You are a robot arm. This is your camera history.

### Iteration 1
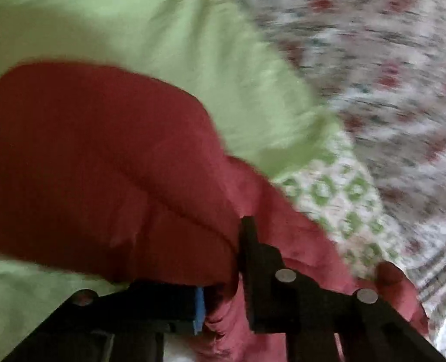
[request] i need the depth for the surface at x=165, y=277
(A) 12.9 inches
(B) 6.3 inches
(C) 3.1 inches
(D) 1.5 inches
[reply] (C) 3.1 inches
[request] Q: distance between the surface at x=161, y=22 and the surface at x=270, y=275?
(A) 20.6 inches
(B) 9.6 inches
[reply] (B) 9.6 inches
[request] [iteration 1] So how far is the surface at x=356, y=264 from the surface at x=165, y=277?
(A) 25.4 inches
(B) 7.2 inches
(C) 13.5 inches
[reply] (C) 13.5 inches

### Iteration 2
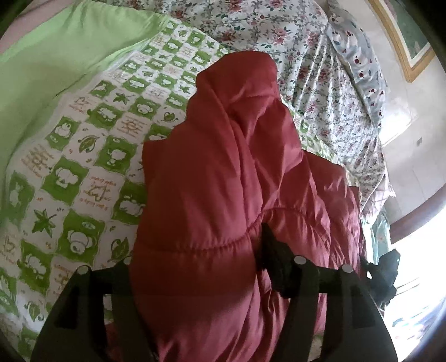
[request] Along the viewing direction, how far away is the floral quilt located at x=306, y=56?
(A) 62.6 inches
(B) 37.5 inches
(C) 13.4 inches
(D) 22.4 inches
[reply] (C) 13.4 inches
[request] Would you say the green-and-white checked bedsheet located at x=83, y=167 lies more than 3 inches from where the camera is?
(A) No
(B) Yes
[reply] (B) Yes

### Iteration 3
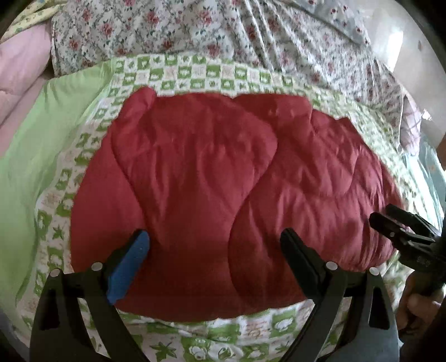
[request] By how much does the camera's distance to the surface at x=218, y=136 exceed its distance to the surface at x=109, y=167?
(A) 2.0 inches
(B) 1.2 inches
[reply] (B) 1.2 inches
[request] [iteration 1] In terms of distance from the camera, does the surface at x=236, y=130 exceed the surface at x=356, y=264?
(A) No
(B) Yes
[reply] (A) No
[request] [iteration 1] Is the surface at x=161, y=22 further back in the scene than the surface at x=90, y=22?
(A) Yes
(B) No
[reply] (A) Yes

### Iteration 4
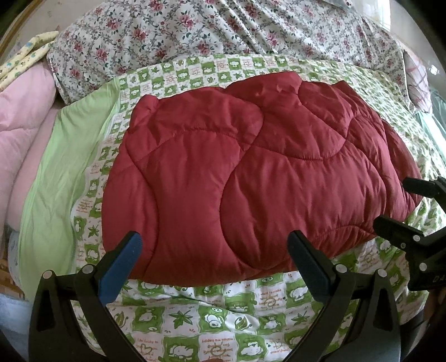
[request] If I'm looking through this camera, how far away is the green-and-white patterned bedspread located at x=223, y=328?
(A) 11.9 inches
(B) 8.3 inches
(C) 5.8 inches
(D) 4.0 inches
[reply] (C) 5.8 inches
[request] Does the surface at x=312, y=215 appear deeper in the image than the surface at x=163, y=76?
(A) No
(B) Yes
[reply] (A) No
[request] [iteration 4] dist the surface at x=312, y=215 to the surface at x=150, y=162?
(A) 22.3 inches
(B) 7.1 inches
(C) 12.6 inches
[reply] (B) 7.1 inches
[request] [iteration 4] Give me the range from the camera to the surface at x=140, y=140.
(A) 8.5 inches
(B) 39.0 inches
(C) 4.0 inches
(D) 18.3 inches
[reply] (A) 8.5 inches
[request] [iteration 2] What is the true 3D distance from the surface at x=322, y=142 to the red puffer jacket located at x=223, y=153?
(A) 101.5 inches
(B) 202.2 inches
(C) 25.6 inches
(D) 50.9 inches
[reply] (C) 25.6 inches
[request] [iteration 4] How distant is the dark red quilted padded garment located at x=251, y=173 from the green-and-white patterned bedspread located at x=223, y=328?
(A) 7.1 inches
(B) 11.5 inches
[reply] (A) 7.1 inches
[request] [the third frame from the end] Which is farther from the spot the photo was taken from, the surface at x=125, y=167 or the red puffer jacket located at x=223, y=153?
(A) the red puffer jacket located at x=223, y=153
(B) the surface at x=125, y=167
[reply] (B) the surface at x=125, y=167
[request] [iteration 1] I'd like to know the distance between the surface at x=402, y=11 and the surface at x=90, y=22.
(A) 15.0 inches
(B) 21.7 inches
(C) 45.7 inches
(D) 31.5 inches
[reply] (A) 15.0 inches
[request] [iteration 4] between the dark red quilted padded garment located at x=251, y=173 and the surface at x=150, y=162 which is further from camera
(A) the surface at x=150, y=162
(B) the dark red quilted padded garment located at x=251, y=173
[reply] (A) the surface at x=150, y=162
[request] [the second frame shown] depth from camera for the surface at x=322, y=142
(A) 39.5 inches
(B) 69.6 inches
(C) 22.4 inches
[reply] (C) 22.4 inches
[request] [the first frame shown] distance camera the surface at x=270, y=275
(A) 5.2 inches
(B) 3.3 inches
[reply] (B) 3.3 inches
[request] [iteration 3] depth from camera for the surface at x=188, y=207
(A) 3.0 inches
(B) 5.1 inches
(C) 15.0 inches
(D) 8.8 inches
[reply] (B) 5.1 inches
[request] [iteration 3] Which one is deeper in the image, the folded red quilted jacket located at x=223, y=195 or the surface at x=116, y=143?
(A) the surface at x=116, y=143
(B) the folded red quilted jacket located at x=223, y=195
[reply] (A) the surface at x=116, y=143
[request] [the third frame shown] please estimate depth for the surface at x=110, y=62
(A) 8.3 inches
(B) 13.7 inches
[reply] (B) 13.7 inches
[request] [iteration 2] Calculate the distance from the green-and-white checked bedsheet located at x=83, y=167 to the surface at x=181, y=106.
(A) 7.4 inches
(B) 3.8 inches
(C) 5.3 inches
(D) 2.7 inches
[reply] (A) 7.4 inches
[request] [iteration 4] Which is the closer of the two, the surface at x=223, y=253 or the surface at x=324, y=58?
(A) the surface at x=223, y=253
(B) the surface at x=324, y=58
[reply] (A) the surface at x=223, y=253
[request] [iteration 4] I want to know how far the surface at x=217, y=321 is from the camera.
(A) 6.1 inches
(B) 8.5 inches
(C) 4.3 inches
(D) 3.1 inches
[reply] (A) 6.1 inches
